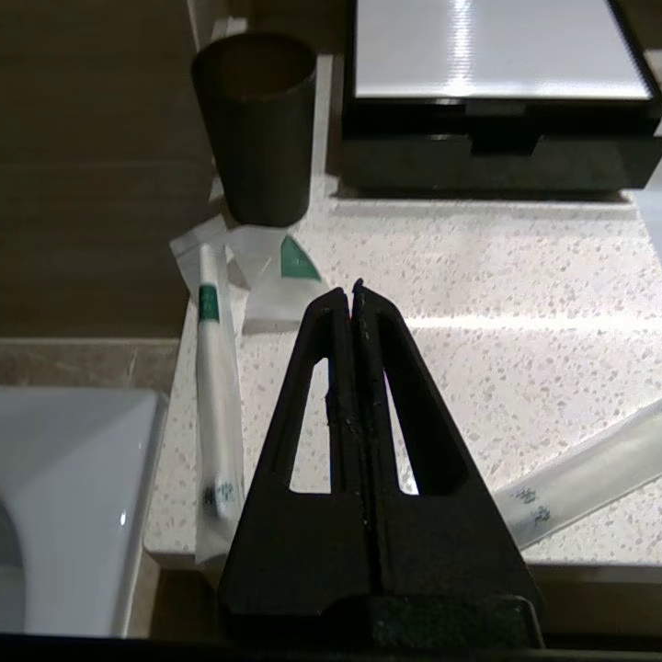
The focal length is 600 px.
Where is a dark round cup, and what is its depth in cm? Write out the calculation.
Location: (252, 70)
Opposite edges: (206, 127), (312, 131)
Span in the image = √((312 − 206)² + (131 − 127)²) = 106 px
Real span ≈ 6.6 cm
Depth = focal length × real span ÷ span in the image = 600 × 6.6 ÷ 106 = 37.4 cm
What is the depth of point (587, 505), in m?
0.290
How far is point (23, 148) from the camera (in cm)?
47.5
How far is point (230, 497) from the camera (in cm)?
30.2
